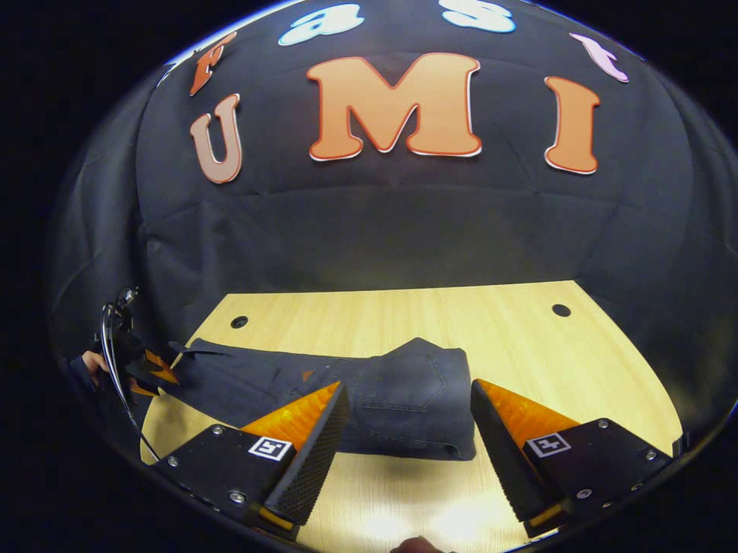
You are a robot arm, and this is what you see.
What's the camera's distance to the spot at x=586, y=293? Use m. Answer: 0.575 m
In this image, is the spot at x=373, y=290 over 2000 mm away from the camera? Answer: nope
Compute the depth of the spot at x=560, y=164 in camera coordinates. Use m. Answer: 0.379 m
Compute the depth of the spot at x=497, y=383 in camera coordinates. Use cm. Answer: 34.8 cm
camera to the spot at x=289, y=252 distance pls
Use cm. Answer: 66.7 cm
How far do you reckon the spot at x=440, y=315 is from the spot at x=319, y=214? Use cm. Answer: 39.6 cm
